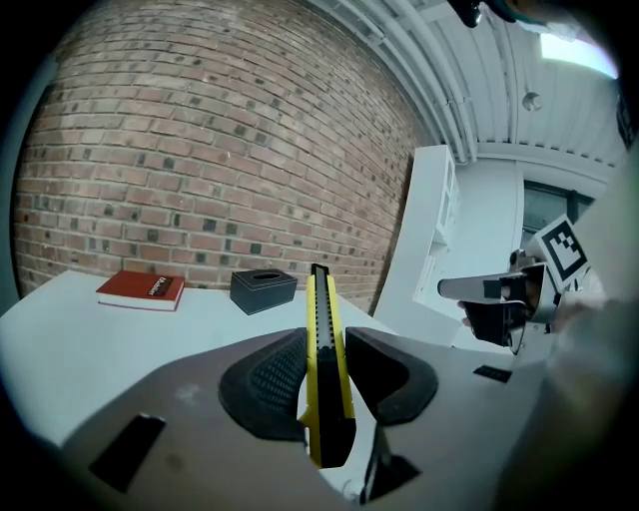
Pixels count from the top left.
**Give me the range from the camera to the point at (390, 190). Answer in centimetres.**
93.7

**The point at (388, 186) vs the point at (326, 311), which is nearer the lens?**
point at (326, 311)

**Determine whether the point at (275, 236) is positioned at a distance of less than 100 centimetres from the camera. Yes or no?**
Yes.

